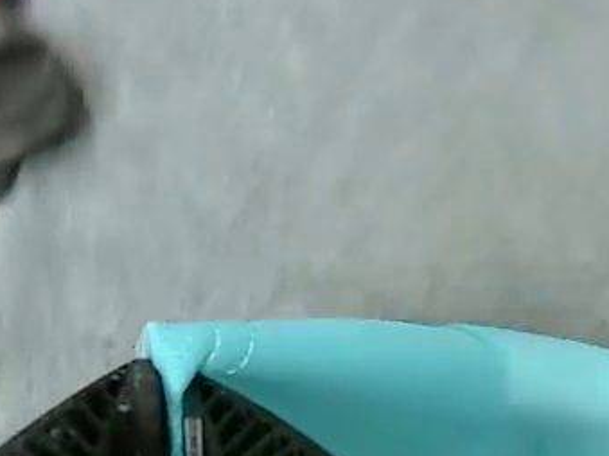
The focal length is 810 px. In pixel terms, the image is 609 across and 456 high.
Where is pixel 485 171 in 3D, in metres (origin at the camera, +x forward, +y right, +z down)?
(0.376, 0.079, -0.025)

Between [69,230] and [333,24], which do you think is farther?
[333,24]

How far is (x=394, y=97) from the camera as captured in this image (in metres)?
0.381

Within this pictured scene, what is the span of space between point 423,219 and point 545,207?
0.055 m

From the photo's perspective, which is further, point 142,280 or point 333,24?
point 333,24

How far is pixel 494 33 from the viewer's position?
1.314 ft

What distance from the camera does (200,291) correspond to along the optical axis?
0.337 meters

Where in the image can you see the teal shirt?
(455, 426)

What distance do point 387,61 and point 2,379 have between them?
8.70 inches

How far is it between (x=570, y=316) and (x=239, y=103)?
0.168m

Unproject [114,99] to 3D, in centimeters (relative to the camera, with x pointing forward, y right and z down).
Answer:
(35.9, -8.5, -5.8)

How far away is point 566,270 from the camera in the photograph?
0.368m

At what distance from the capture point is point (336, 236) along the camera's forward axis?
0.355 m

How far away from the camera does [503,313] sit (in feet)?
1.169

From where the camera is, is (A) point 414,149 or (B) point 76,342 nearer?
(B) point 76,342

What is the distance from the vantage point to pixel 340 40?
0.387 m

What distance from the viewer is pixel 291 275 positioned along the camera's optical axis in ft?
1.136

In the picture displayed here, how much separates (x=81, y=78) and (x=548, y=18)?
0.220 m
